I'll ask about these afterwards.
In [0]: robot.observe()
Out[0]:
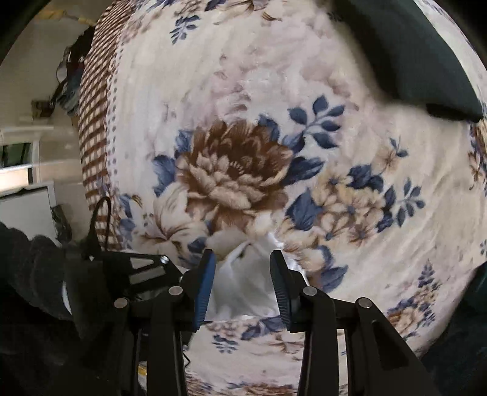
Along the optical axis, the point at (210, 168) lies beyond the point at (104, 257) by 0.105 metres.
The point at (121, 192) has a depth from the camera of 0.298 metres.
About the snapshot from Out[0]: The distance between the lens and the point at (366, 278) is 0.210 metres.
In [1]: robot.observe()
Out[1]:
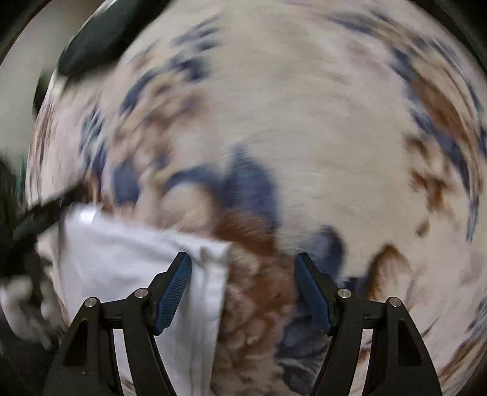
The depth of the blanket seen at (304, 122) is 0.085 metres.
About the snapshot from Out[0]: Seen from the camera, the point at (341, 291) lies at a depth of 0.223 metres.
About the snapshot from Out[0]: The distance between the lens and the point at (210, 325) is 0.298 metres.
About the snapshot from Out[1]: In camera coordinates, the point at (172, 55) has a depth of 0.105 metres.
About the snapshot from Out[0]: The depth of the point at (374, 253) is 0.203 metres.
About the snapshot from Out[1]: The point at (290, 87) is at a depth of 0.085 metres.
